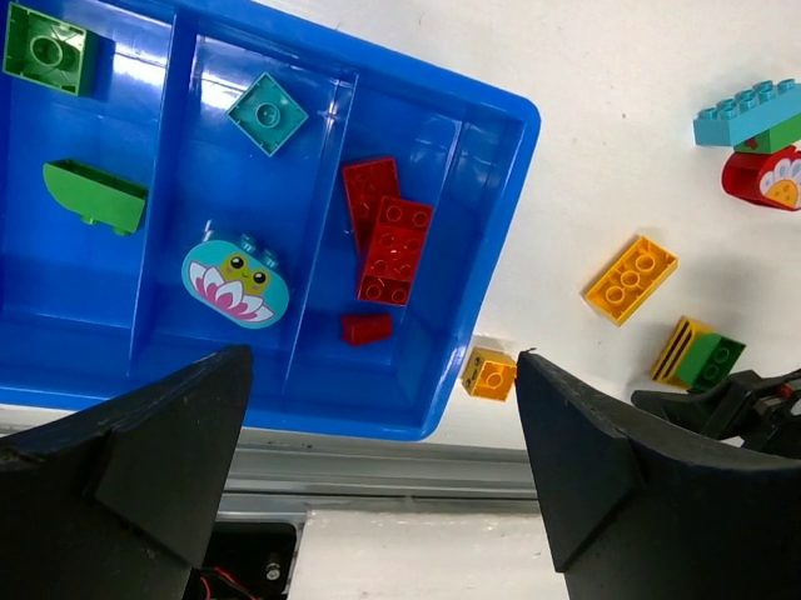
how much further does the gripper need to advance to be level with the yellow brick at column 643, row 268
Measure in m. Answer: 0.178 m in the pointing direction.
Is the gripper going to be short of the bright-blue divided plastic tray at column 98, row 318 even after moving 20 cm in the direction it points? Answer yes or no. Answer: No
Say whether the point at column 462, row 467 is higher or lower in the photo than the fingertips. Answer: In the photo, the point at column 462, row 467 appears lower than the fingertips.
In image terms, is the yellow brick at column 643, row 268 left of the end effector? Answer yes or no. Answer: No
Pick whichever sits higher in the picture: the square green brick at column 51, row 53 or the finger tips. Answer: In the picture, the square green brick at column 51, row 53 appears higher than the finger tips.
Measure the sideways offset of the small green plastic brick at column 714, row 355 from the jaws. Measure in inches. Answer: 10.4 in to the right, approximately.
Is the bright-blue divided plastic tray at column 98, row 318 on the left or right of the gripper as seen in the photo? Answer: I'd say left.
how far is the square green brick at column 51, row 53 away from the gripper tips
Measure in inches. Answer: Around 9.0 in to the square green brick at column 51, row 53.
